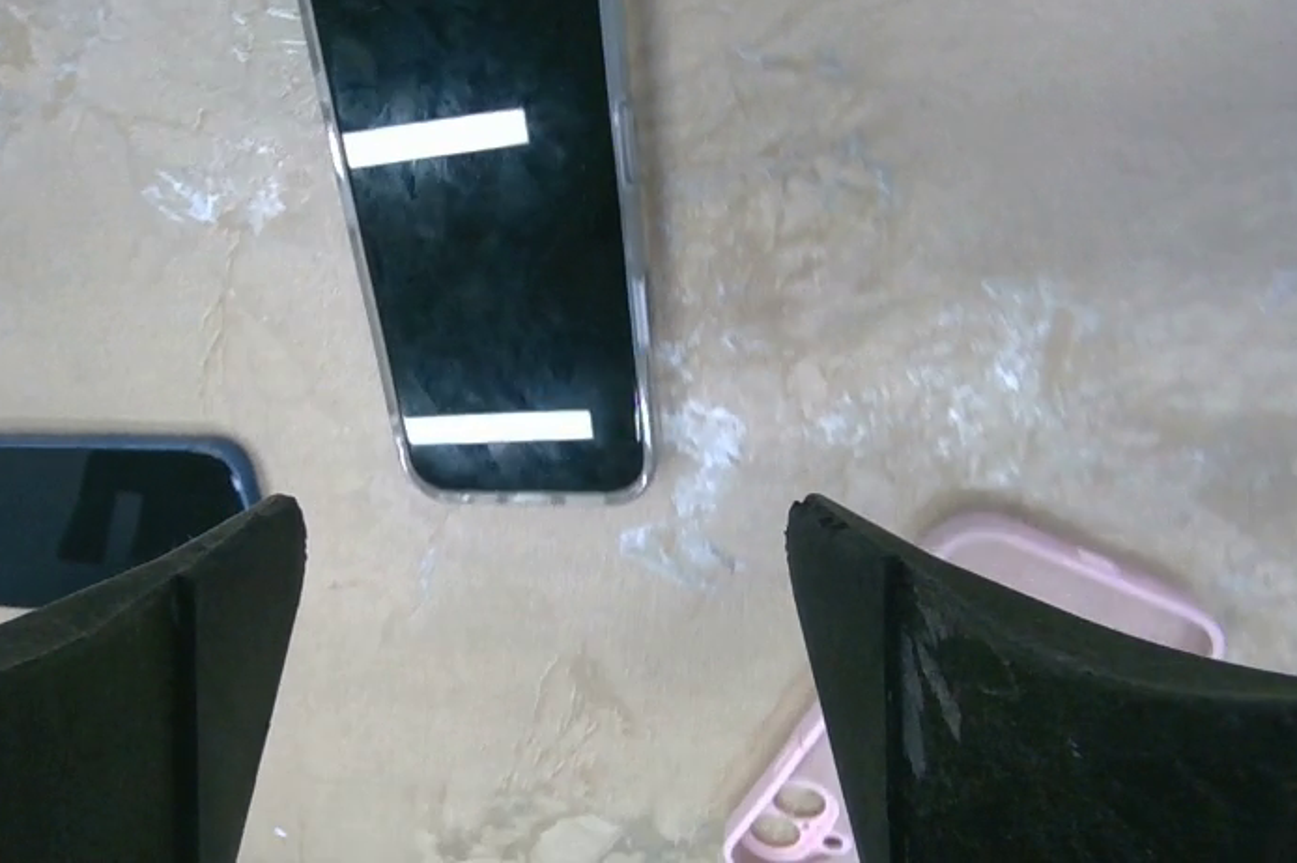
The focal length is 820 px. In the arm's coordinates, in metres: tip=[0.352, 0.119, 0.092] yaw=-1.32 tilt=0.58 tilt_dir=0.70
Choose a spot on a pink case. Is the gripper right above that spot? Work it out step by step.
Pink case: pixel (789, 820)
Where the gripper would land: (624, 388)
Error right in the image ≈ 0.058 m
Error up in the image ≈ -0.148 m
Image right, in the arm's axes = (cos(yaw), sin(yaw)) = (cos(-1.32), sin(-1.32)) = (0.248, -0.969)
Image up, in the arm's axes = (-sin(yaw), cos(yaw)) = (0.969, 0.248)
Move = error right × image right + error up × image up = 0.058 × (0.248, -0.969) + (-0.148) × (0.969, 0.248) = (-0.129, -0.093) m
New position = tip + move = (0.352, 0.119) + (-0.129, -0.093) = (0.223, 0.026) m
Distance to move = √((-0.129)² + (-0.093)²) = 0.159 m
Lined up (within 0.02 m)? 0.159 ≥ 0.02, so no
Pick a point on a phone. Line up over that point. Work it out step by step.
Phone: pixel (471, 60)
Where the gripper would land: (624, 388)
Error right in the image ≈ -0.039 m
Error up in the image ≈ 0.079 m
Image right, in the arm's axes = (cos(yaw), sin(yaw)) = (cos(-1.32), sin(-1.32)) = (0.248, -0.969)
Image up, in the arm's axes = (-sin(yaw), cos(yaw)) = (0.969, 0.248)
Move = error right × image right + error up × image up = -0.039 × (0.248, -0.969) + 0.079 × (0.969, 0.248) = (0.067, 0.057) m
New position = tip + move = (0.352, 0.119) + (0.067, 0.057) = (0.419, 0.176) m
Distance to move = √(0.067² + 0.057²) = 0.088 m
Lined up before the move (within 0.02 m)? 0.088 ≥ 0.02, so no
